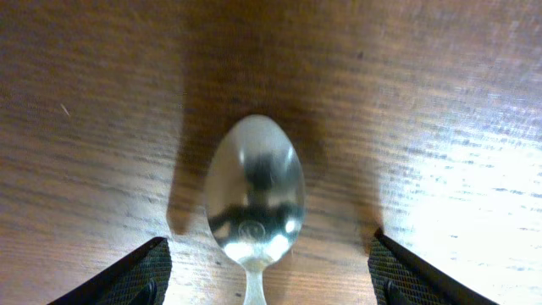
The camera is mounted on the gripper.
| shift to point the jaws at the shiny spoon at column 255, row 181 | Left 3 mm, then up 33 mm |
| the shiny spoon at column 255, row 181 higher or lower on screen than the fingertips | Higher |
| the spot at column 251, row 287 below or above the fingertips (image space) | Below |
